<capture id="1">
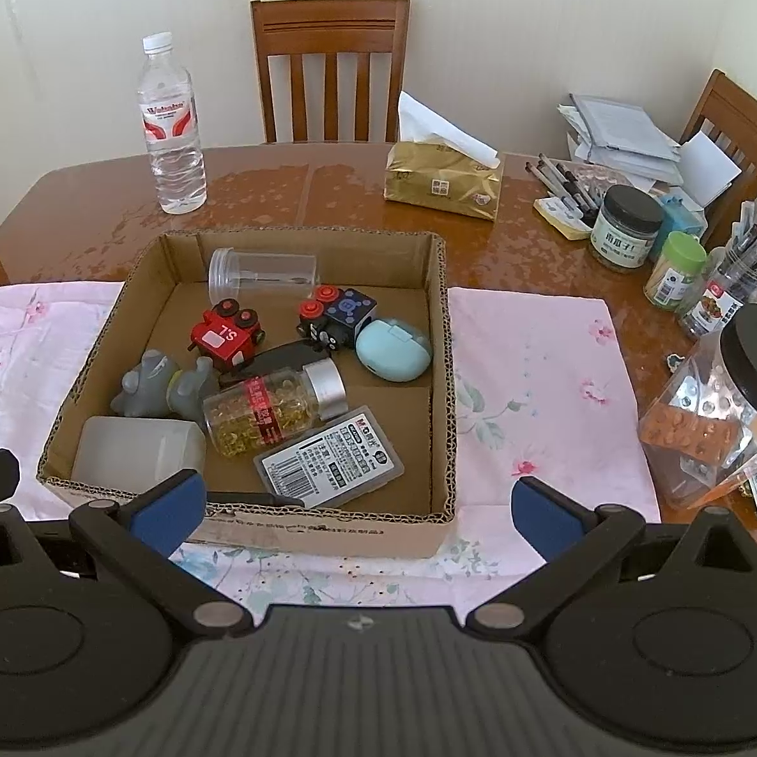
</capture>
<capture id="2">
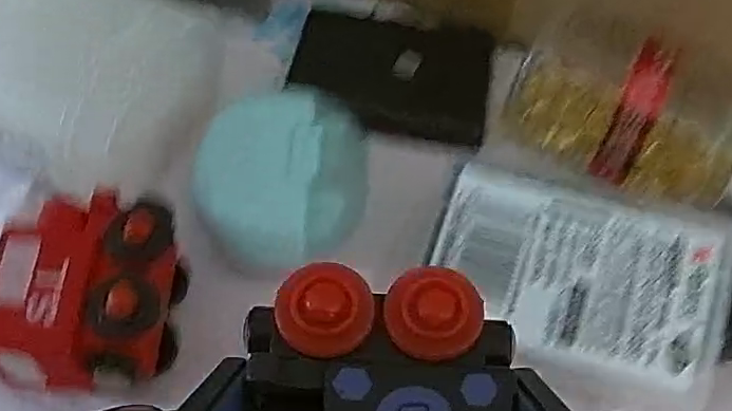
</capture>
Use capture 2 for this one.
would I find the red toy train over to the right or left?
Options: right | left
left
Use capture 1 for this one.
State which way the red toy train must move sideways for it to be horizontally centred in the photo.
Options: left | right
right
